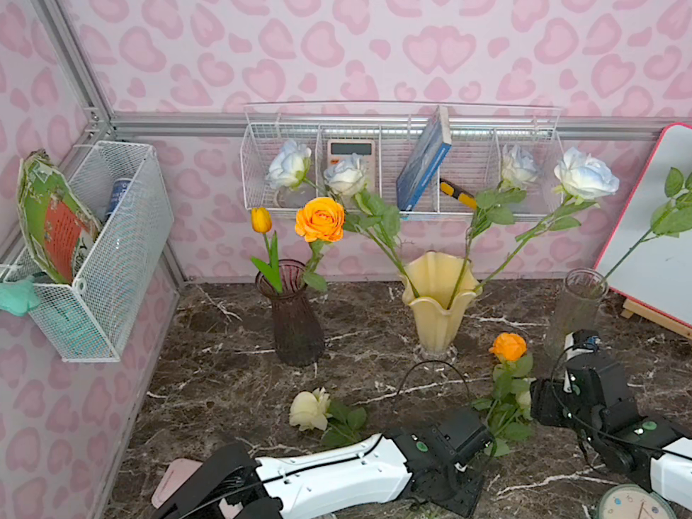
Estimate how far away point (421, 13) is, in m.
0.85
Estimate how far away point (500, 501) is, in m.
0.90
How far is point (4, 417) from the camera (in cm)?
75.2
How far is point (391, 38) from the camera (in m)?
0.88
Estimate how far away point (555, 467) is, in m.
0.94
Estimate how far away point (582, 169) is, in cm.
69.8
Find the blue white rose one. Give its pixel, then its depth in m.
(289, 168), 0.805 m
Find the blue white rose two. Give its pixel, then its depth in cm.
(518, 168), 83.8 cm
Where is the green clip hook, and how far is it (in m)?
(18, 298), 0.635 m
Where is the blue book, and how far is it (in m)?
(428, 153), 0.896 m
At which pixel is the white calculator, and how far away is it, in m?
(338, 149), 0.969 m
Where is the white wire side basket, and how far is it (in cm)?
(91, 318), 74.5 cm
